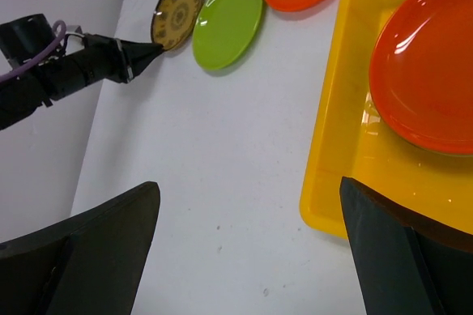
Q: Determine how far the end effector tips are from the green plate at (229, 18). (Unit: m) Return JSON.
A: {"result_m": 0.401}
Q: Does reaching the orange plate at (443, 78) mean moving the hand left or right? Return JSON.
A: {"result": "right"}
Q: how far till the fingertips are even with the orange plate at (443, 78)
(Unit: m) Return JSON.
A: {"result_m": 0.120}
